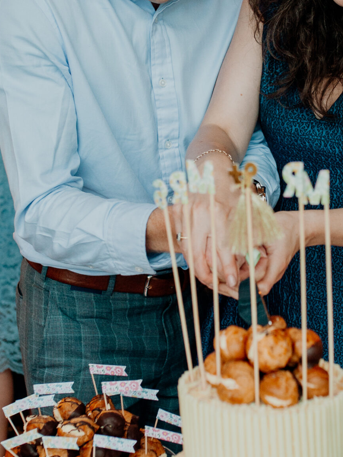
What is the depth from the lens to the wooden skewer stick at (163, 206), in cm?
102.1
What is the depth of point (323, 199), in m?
0.950
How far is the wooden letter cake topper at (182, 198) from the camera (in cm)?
103.4
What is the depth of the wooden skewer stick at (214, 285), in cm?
100.3
